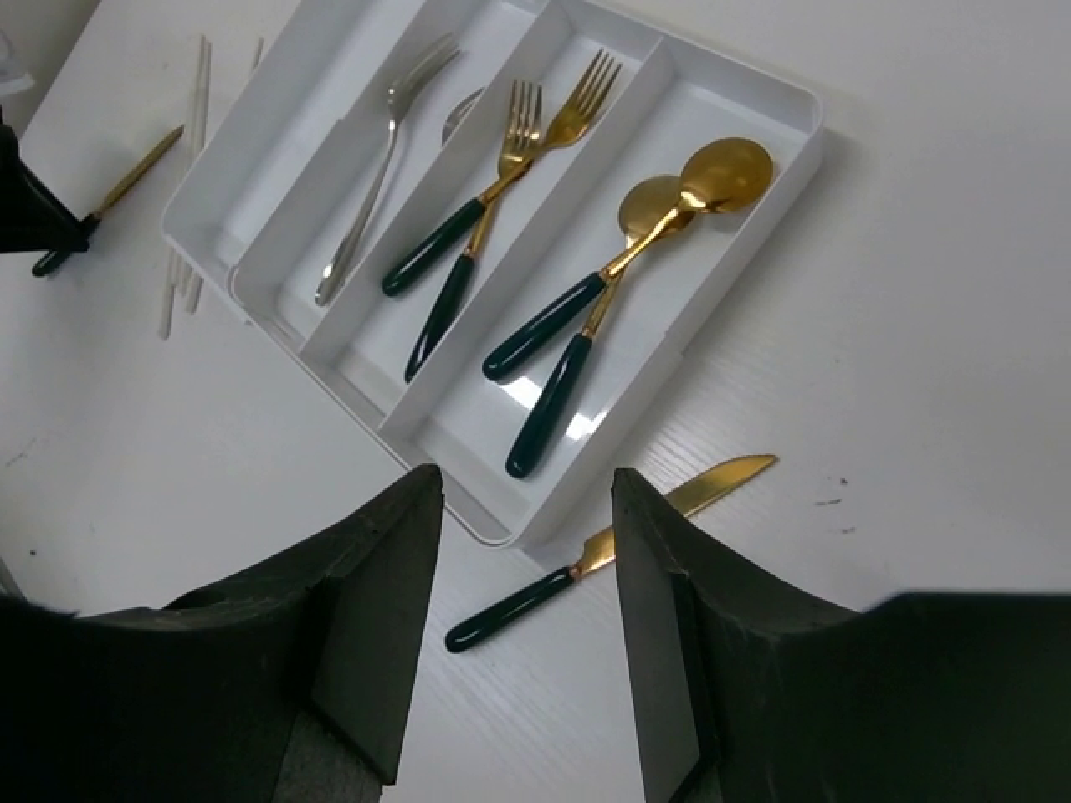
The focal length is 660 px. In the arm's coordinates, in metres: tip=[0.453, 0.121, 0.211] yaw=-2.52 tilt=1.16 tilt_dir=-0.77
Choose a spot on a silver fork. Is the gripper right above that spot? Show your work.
Silver fork: pixel (363, 214)
Spot straight below the gripper: (688, 526)
Error right in the image ≈ -0.197 m
Error up in the image ≈ 0.203 m
Image right, in the arm's axes = (cos(yaw), sin(yaw)) = (cos(-2.52), sin(-2.52)) = (-0.813, -0.582)
Image up, in the arm's axes = (-sin(yaw), cos(yaw)) = (0.582, -0.813)
Move = error right × image right + error up × image up = -0.197 × (-0.813, -0.582) + 0.203 × (0.582, -0.813) = (0.278, -0.050) m
Goal = tip + move = (0.453, 0.121) + (0.278, -0.050) = (0.731, 0.071) m
Distance to move = √(0.278² + (-0.050)²) = 0.282 m
Lined up (within 0.02 m)? 0.282 ≥ 0.02, so no
